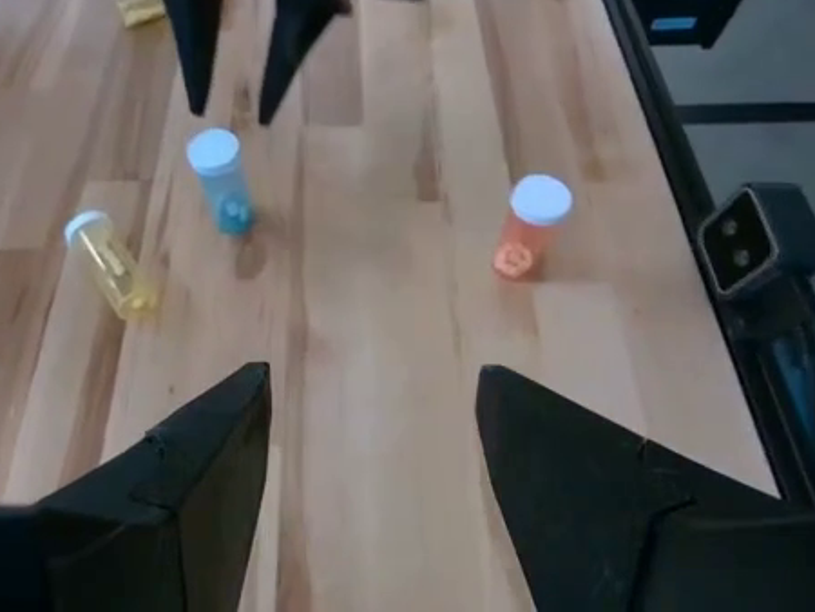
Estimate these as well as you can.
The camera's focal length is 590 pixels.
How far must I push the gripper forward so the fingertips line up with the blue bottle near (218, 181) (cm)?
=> About 20.5 centimeters.
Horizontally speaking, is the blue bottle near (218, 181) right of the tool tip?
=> Nope.
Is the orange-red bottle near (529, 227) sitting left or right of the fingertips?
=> Right.
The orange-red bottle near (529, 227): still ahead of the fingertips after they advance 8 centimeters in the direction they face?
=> Yep.
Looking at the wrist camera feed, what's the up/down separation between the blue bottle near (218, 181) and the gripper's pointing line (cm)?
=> Up 0.5 centimeters.
